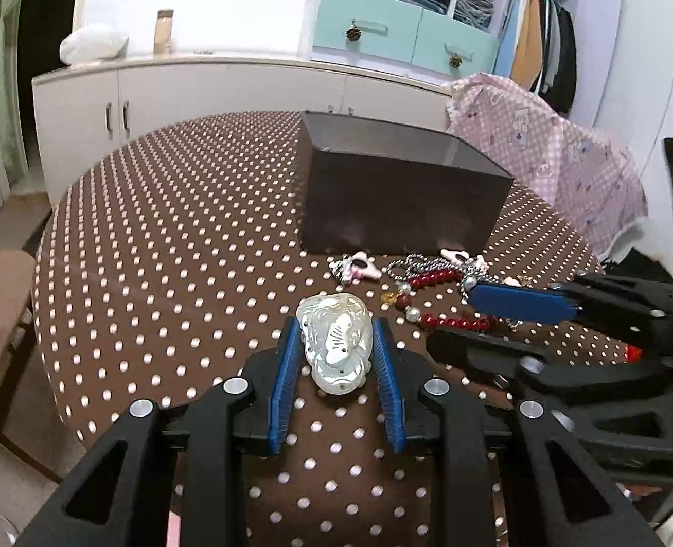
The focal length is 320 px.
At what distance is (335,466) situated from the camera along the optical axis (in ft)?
0.34

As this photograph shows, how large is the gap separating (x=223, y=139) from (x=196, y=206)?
0.520ft

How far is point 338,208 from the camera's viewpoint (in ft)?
0.58

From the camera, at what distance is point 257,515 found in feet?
0.27

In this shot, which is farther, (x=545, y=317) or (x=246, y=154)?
(x=246, y=154)

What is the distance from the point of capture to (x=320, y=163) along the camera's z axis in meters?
0.16

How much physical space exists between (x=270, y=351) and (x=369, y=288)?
0.09m

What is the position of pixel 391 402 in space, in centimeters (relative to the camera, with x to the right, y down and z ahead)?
(1.5, 3.5, 8.0)

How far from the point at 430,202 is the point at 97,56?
1.42 meters

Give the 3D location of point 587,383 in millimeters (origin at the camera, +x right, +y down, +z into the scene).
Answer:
(79, 37, 73)

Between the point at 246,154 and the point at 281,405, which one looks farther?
the point at 246,154

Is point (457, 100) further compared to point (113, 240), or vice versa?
point (457, 100)

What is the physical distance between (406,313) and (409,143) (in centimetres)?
12.9

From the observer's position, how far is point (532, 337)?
171 millimetres

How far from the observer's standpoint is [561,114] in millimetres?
1057

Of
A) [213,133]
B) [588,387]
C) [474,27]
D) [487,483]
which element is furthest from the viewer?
[474,27]

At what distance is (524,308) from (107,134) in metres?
1.17

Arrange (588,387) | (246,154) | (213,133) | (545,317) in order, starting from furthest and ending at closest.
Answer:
1. (213,133)
2. (246,154)
3. (545,317)
4. (588,387)

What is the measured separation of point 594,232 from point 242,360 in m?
1.24

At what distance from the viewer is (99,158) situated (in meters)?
0.82

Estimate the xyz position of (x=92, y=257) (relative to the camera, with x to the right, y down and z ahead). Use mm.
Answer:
(-149, -7, 153)

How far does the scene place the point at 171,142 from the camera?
0.30 metres

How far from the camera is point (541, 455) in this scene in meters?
0.05
